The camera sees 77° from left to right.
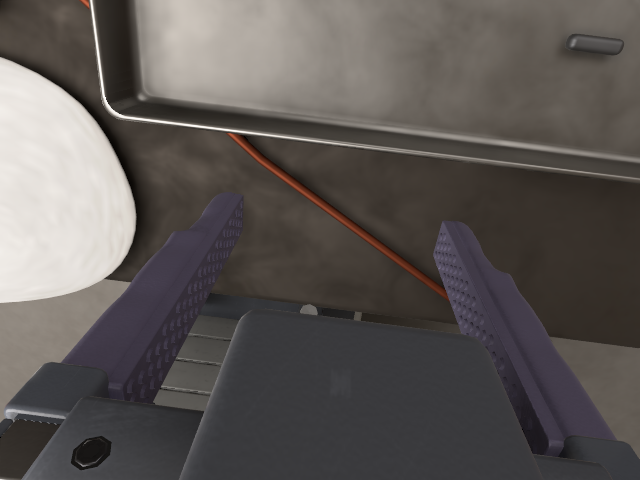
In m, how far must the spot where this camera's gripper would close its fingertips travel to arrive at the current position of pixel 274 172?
0.17

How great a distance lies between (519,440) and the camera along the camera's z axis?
0.124 feet

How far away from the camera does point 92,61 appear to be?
307 mm

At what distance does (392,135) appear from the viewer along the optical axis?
30.1cm

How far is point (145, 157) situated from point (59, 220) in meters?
0.10

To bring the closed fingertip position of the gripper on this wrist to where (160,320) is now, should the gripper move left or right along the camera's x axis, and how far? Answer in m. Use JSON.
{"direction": "left", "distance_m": 0.045}

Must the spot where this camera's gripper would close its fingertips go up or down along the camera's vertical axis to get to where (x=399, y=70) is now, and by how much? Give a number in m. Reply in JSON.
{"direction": "up", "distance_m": 0.114}

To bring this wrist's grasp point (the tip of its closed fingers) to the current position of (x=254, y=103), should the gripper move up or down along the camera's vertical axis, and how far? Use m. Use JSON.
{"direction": "up", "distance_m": 0.096}

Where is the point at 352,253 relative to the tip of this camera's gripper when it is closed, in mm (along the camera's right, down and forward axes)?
(21, 19, 201)

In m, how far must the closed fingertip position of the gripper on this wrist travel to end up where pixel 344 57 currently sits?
0.17

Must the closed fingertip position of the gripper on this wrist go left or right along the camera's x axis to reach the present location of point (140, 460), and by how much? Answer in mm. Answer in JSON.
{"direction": "left", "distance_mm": 32}

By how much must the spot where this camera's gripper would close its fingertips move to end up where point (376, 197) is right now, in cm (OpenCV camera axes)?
(3.9, -3.0, 17.4)

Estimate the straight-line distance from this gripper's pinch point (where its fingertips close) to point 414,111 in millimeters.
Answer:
169

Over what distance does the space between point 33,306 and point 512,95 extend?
155.4 cm

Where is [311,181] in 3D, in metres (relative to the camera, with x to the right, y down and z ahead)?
(-0.007, -0.049, 0.340)

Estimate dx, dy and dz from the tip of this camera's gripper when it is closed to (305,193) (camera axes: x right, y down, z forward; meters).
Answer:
(-0.021, -0.033, 0.169)

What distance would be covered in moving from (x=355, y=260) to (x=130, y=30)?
0.25m

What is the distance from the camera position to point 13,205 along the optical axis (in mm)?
347

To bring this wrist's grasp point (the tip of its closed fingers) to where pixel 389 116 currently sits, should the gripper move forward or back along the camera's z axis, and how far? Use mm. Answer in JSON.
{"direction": "forward", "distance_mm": 133}

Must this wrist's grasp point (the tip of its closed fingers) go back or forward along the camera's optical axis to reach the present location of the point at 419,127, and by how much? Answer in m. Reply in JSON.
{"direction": "forward", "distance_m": 0.135}
